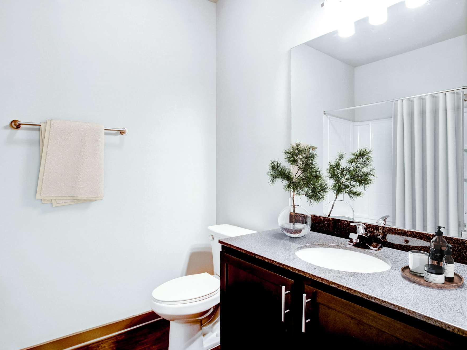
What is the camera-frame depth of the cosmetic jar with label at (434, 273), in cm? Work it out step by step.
Edges: (424, 275), (444, 275)
True size across the view ≈ 6.1 cm
Size in the image = 444 - 424 = 20 px
Focal length ≈ 250 px
Depth = focal length × true size / size in the image = 250 × 6.1 / 20 = 76.2 cm
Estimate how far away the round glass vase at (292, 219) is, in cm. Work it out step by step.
Edges: (295, 198), (295, 237)
True size across the view ≈ 21.5 cm
Size in the image = 237 - 198 = 39 px
Depth = focal length × true size / size in the image = 250 × 21.5 / 39 = 137.8 cm
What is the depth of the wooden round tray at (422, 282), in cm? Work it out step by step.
Edges: (401, 273), (462, 283)
True size across the view ≈ 18.6 cm
Size in the image = √((462 - 401)² + (283 - 273)²) = 62 px
Depth = focal length × true size / size in the image = 250 × 18.6 / 62 = 75.0 cm
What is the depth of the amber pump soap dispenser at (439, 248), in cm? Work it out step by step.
Edges: (441, 226), (435, 264)
True size across the view ≈ 11.7 cm
Size in the image = √((441 - 435)² + (264 - 226)²) = 38 px
Depth = focal length × true size / size in the image = 250 × 11.7 / 38 = 77.0 cm
